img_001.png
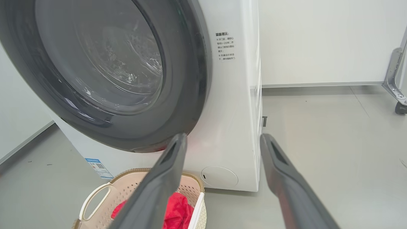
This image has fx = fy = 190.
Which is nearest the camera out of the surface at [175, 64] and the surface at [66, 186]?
surface at [175, 64]
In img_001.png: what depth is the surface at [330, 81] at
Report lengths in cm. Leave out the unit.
88.1
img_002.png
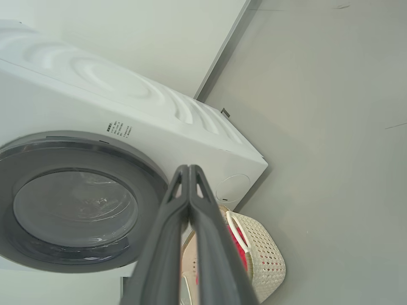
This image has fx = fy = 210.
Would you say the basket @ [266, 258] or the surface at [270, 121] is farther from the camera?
surface at [270, 121]
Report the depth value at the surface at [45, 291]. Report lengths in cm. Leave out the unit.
95.1
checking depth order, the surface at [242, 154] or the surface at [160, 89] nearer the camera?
surface at [242, 154]
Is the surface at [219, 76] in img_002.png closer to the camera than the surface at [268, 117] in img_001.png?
no
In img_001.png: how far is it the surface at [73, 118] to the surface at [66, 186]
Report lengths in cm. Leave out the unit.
45.7
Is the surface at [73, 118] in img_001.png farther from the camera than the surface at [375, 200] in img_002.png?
yes
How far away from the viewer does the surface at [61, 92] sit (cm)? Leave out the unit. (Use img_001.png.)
47.4
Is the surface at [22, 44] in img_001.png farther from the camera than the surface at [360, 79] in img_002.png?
no
